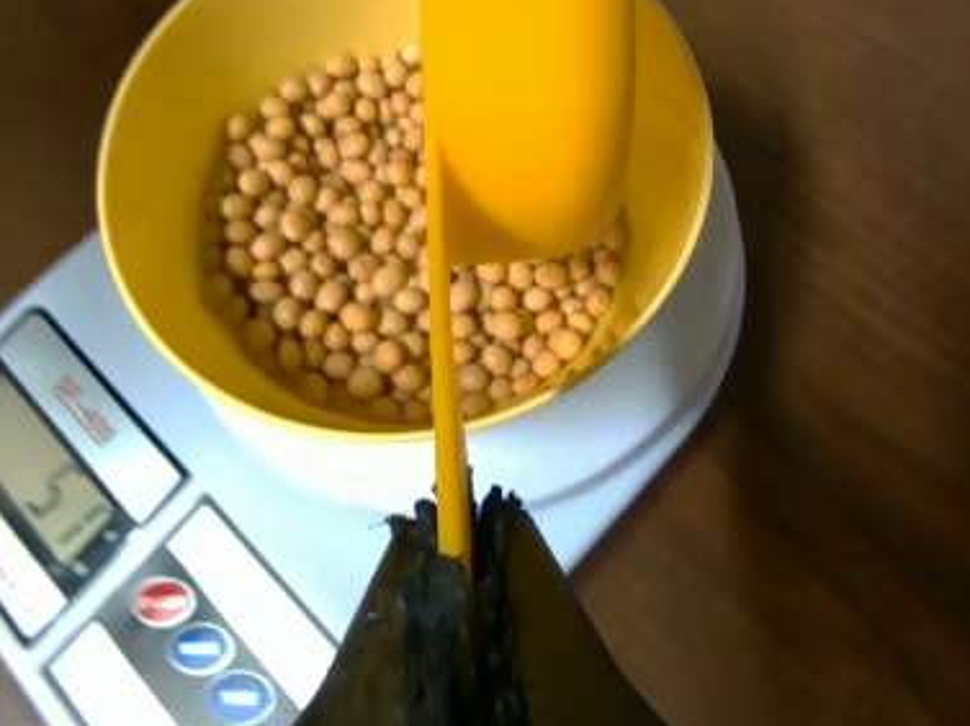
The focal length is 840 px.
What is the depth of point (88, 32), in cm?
28.7
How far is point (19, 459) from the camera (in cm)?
21.1
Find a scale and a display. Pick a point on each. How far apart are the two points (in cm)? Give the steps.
Scale: at (155, 547), depth ~ 19.8 cm
Display: at (29, 462), depth ~ 21.0 cm
Gap in the image plane ~ 4.0 cm
Depth gap = 21.0 - 19.8 = 1.2 cm
Distance = sqrt(gap in the image plane**2 + depth gap**2) = sqrt(4.0**2 + 1.2**2) = 4.2 cm
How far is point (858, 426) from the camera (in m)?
0.214
